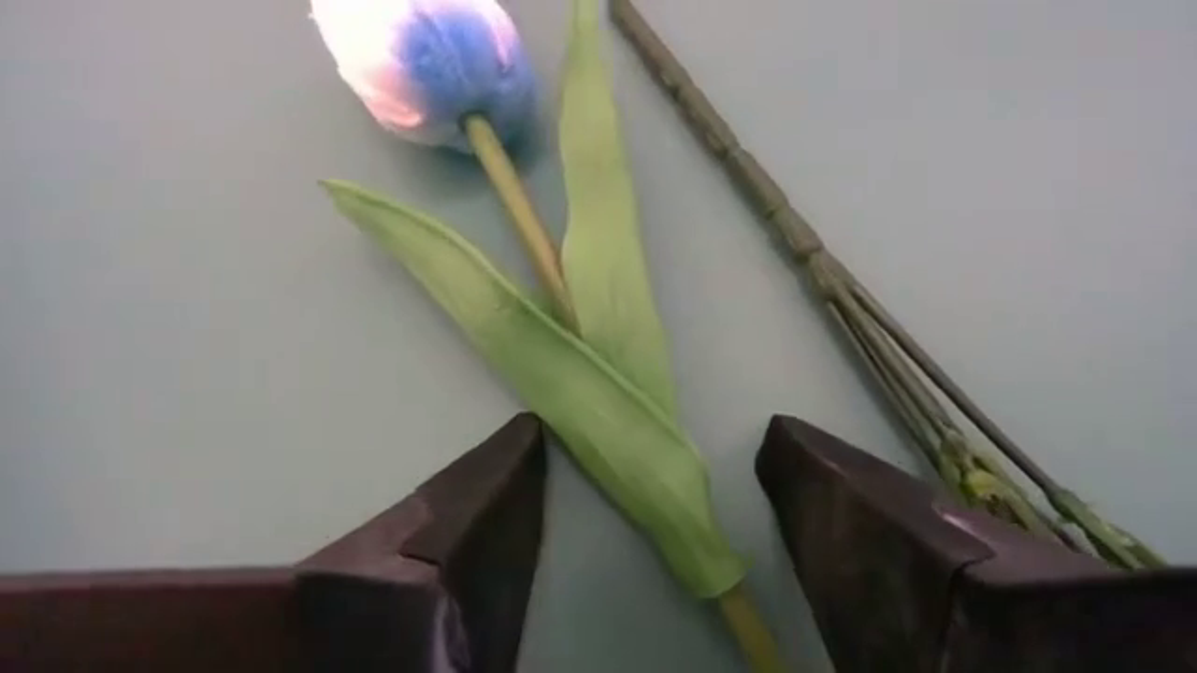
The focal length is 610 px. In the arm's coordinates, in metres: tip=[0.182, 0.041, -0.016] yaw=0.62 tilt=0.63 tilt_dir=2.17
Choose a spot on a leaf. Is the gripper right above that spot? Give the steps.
Leaf: pixel (562, 376)
Spot straight below the gripper: (660, 447)
Error right in the image ~ -0.017 m
Error up in the image ~ 0.011 m
Image right, in the arm's axes = (cos(yaw), sin(yaw)) = (cos(0.62), sin(0.62)) = (0.814, 0.581)
Image up, in the arm's axes = (-sin(yaw), cos(yaw)) = (-0.581, 0.814)
Move = error right * image right + error up * image up = -0.017 * (0.814, 0.581) + 0.011 * (-0.581, 0.814) = (-0.020, -0.001) m
New position = tip + move = (0.182, 0.041) + (-0.020, -0.001) = (0.162, 0.040) m
Length of the move = sqrt((-0.020)**2 + (-0.001)**2) = 0.02002 m
Lined up (within 0.02 m)? 0.02002 >= 0.02, so no
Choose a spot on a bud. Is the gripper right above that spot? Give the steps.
Bud: pixel (423, 62)
Spot straight below the gripper: (660, 447)
Error right in the image ~ -0.041 m
Error up in the image ~ 0.063 m
Image right, in the arm's axes = (cos(yaw), sin(yaw)) = (cos(0.62), sin(0.62)) = (0.814, 0.581)
Image up, in the arm's axes = (-sin(yaw), cos(yaw)) = (-0.581, 0.814)
Move = error right * image right + error up * image up = -0.041 * (0.814, 0.581) + 0.063 * (-0.581, 0.814) = (-0.070, 0.027) m
New position = tip + move = (0.182, 0.041) + (-0.070, 0.027) = (0.112, 0.068) m
Length of the move = sqrt((-0.070)**2 + 0.027**2) = 0.075 m
Lined up (within 0.02 m)? 0.075 >= 0.02, so no
